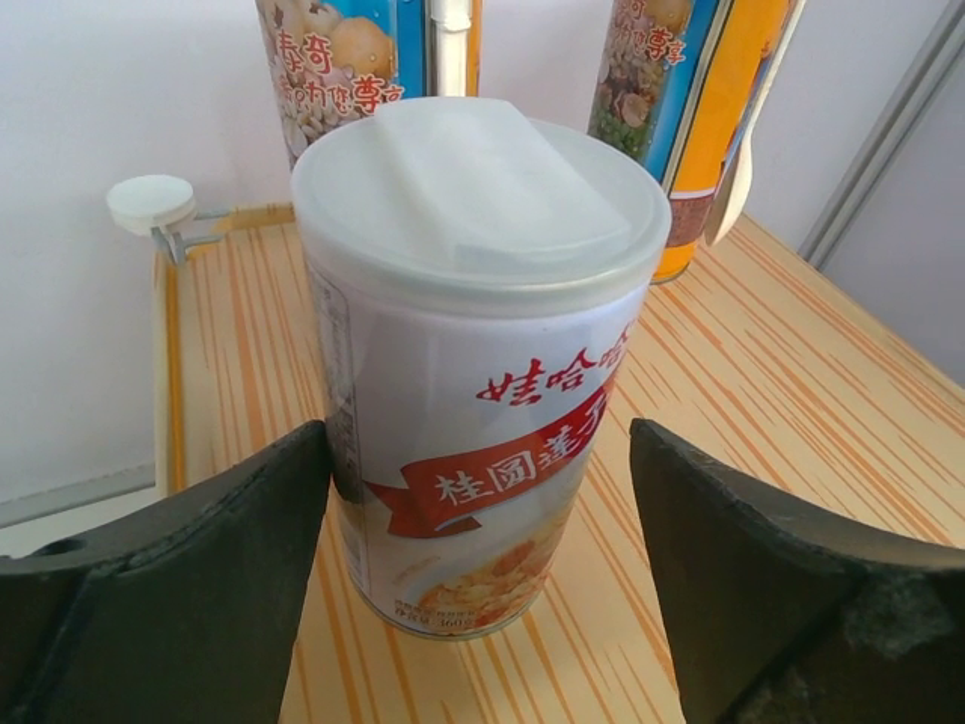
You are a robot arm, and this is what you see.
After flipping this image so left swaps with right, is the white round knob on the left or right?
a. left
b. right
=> b.
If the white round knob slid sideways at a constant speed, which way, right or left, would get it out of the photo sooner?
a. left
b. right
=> a.
